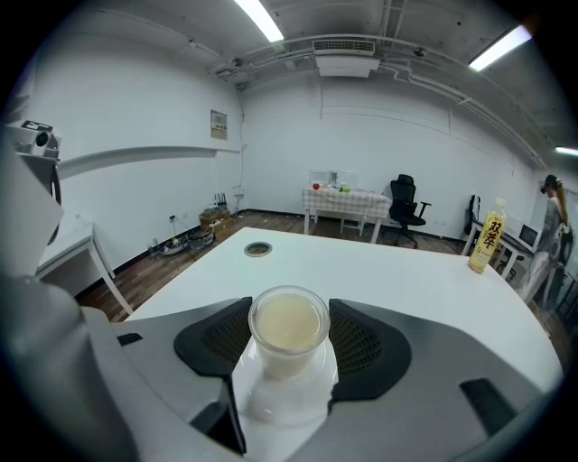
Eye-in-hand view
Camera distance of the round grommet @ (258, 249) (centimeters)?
29.5 cm or so.

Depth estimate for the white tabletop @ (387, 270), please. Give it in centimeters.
Maybe 22.5 cm.

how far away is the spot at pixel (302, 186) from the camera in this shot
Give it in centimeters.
I'd say 251.1 cm.

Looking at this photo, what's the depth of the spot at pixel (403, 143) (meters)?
It's roughly 1.643 m from the lens.

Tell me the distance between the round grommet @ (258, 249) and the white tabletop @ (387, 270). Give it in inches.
Estimated: 10.6 in.

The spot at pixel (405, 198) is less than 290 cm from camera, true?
Yes

